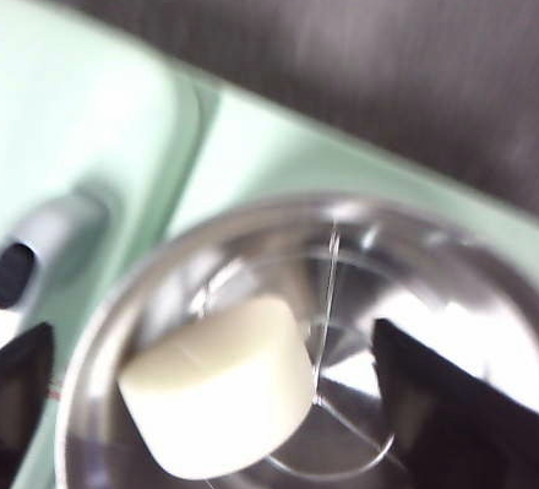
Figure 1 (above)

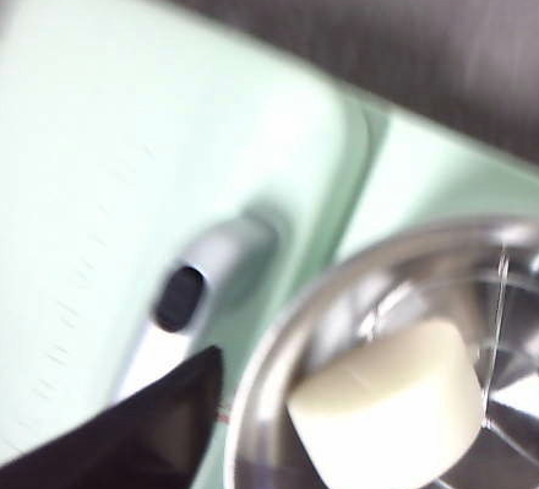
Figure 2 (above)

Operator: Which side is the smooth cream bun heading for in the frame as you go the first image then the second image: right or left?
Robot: right
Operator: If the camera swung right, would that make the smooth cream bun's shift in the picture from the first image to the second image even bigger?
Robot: no
